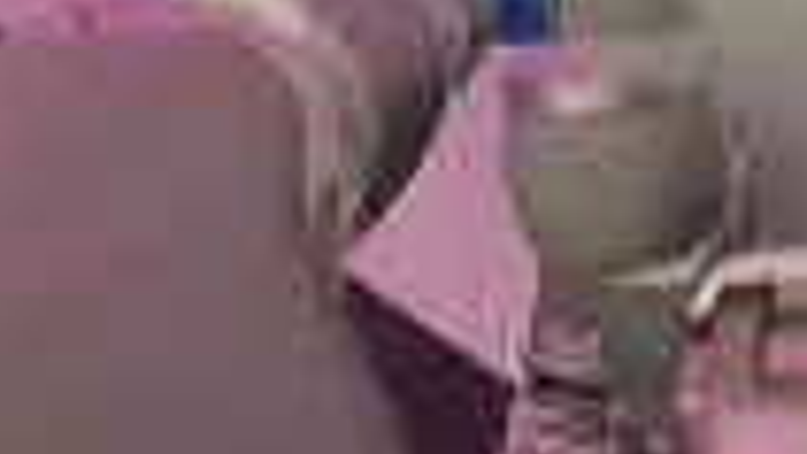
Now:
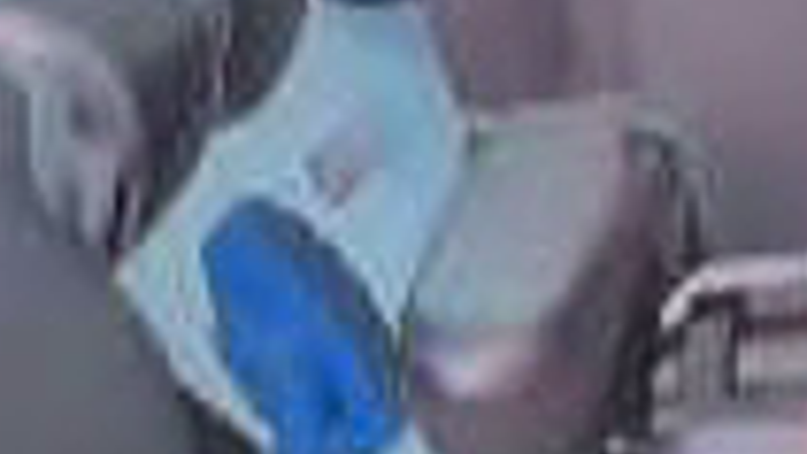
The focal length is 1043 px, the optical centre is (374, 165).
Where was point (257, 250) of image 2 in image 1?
out of view
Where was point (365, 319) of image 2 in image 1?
out of view
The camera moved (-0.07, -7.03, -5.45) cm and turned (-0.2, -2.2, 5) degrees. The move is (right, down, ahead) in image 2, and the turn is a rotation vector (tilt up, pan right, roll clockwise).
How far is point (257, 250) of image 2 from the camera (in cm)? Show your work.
Same point in image 1: out of view, so can't triangulate
Depth by eye ≈ 23.2 cm
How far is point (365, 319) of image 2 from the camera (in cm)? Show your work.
Same point in image 1: out of view, so can't triangulate
Depth by eye ≈ 22.3 cm
